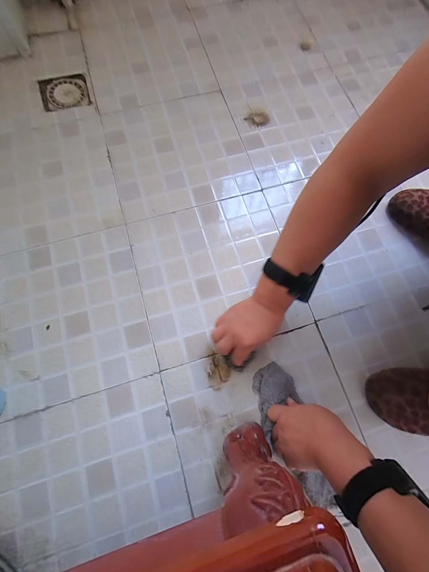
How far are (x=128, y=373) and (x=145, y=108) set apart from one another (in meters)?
0.615

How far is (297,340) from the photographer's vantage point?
44.1 cm

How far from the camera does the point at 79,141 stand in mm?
573

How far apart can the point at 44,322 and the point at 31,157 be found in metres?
0.389

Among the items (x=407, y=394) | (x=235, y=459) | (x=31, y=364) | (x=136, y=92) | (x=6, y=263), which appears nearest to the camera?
(x=235, y=459)

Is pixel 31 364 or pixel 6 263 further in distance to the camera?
pixel 6 263

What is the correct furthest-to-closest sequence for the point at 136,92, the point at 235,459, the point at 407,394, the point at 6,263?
the point at 136,92 → the point at 6,263 → the point at 407,394 → the point at 235,459

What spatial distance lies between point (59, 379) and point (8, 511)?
0.196 meters

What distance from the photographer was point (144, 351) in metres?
0.430

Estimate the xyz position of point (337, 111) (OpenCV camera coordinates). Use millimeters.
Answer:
(297, -421, 577)

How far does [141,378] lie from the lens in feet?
1.373

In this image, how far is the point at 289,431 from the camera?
34.5 cm

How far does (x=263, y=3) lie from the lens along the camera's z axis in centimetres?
64.7

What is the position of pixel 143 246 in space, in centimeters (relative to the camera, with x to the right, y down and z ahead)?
(-14.6, -8.2, 49.0)

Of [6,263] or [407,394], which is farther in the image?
[6,263]

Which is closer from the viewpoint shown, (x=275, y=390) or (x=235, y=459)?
(x=235, y=459)

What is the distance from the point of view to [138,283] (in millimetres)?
466

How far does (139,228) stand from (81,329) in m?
0.225

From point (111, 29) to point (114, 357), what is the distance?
77.3cm

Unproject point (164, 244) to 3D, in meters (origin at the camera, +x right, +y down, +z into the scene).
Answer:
(-0.101, -0.085, 0.489)

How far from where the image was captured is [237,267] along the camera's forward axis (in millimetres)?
475

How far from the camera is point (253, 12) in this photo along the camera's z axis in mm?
626

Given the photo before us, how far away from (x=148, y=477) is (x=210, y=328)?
25.4 cm
